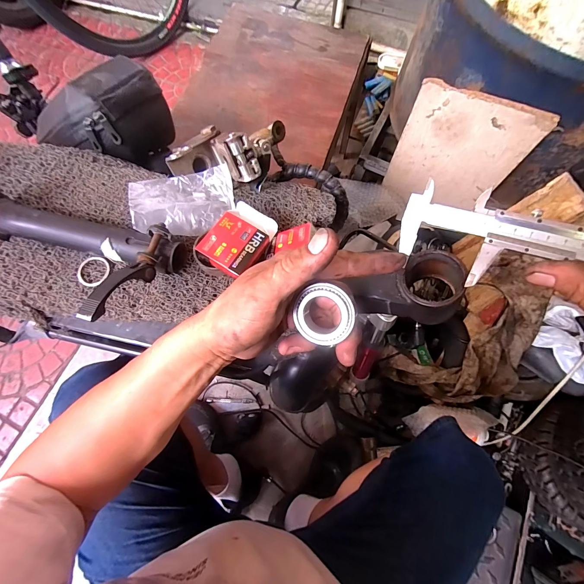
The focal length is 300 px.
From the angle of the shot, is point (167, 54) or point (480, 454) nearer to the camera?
point (480, 454)

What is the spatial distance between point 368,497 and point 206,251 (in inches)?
17.18

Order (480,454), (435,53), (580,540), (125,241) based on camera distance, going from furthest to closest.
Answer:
1. (580,540)
2. (435,53)
3. (480,454)
4. (125,241)

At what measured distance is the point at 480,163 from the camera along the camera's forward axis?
634mm

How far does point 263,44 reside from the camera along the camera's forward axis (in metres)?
0.696

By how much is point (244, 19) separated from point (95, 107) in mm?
554

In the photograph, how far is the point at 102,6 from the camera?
1269 mm

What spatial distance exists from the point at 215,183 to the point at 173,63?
4.211ft

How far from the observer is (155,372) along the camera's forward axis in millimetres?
254

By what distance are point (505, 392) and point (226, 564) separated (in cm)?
69.8

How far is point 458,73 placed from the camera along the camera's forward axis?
0.566 meters

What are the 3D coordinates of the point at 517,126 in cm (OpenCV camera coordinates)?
(40.4, -29.6, 54.5)

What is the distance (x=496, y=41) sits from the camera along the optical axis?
49.1 cm

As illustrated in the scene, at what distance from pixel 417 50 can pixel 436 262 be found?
64.3cm

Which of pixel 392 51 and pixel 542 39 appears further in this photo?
pixel 392 51

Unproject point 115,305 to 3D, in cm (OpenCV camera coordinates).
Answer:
(-19.4, 1.5, 33.5)

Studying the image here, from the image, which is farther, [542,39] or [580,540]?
[580,540]

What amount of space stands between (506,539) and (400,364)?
0.436 m

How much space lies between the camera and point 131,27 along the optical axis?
1.312 m

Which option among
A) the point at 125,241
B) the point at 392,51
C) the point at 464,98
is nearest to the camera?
the point at 125,241

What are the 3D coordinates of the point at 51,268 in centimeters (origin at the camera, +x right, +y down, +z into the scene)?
(-27.2, -2.7, 34.5)

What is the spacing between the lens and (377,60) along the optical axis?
3.497ft

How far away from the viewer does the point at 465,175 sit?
0.674 meters
